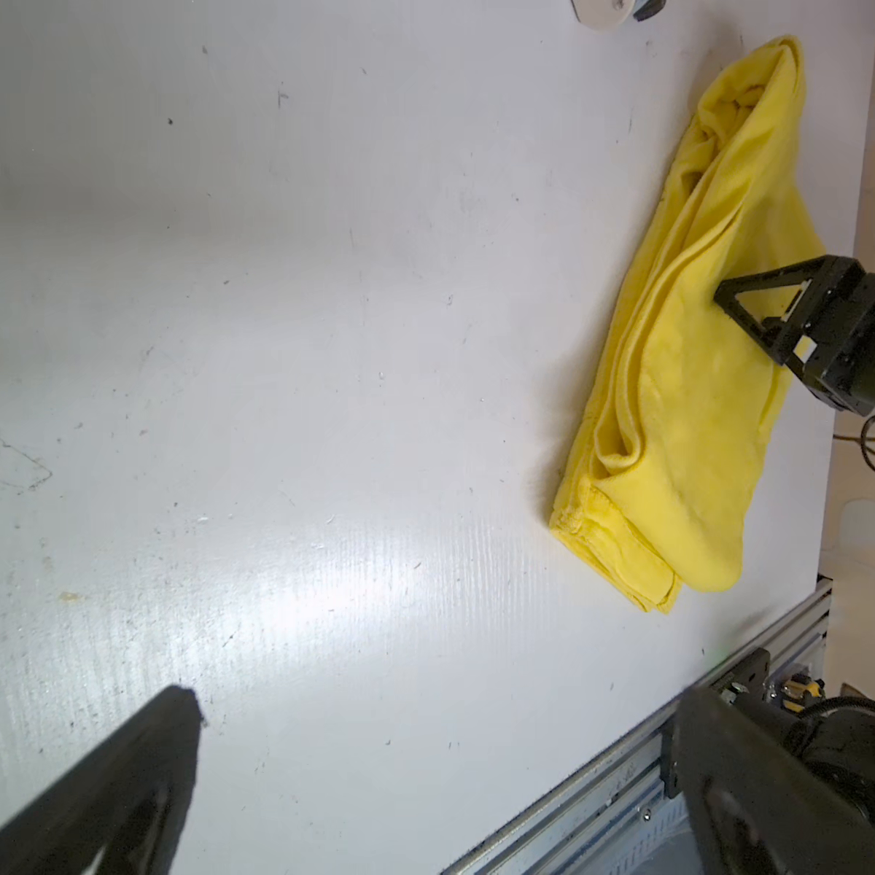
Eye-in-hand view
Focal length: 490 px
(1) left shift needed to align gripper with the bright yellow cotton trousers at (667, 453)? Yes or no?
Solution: no
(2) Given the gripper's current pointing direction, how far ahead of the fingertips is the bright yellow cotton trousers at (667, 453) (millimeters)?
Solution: 232 millimeters
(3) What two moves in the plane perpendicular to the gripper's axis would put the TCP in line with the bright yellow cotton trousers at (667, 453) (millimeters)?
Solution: right: 157 millimeters, down: 74 millimeters
